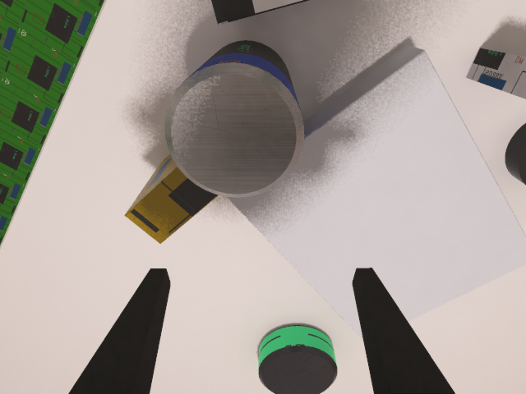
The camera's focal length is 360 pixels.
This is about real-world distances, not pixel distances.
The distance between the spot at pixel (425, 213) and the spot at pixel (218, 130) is 20 centimetres.
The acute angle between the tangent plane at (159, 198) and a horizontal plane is 0°.
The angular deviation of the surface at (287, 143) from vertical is 90°.
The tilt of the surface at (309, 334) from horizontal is 90°.
